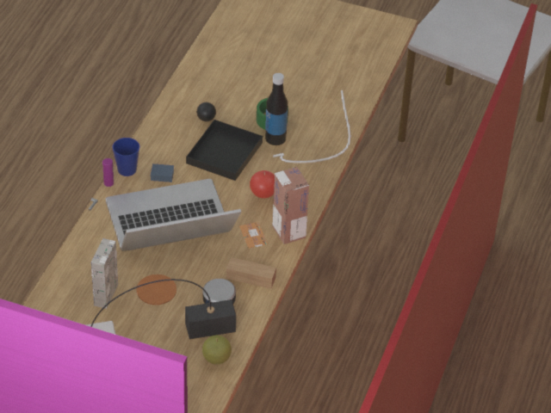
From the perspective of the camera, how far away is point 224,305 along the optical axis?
13.205ft

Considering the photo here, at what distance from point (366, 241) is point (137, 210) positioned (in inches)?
52.99

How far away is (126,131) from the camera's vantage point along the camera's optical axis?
5845 millimetres

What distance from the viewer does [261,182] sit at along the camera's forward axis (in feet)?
14.270

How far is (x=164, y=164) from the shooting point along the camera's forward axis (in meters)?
4.448

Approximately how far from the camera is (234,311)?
4.012 m

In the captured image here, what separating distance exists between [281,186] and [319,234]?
1.353 meters

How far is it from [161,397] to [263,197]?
3.373 feet

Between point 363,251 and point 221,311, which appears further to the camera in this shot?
point 363,251

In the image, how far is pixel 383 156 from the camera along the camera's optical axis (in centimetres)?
579.4

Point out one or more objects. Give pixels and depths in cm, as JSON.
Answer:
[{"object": "box", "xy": [104, 273], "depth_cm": 400.1}, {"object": "block", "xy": [162, 173], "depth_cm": 442.3}]

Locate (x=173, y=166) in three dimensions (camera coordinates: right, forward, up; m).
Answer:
(-0.283, 4.444, 0.111)

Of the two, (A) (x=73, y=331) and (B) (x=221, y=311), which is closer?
(A) (x=73, y=331)

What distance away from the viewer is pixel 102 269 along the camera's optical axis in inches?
157.26

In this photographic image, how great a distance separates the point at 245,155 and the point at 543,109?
177.1 centimetres

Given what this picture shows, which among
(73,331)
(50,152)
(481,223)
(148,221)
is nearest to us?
(73,331)

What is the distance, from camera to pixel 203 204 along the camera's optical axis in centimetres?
435.7

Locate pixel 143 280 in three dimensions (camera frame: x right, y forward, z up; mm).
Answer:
(-343, 4163, -193)
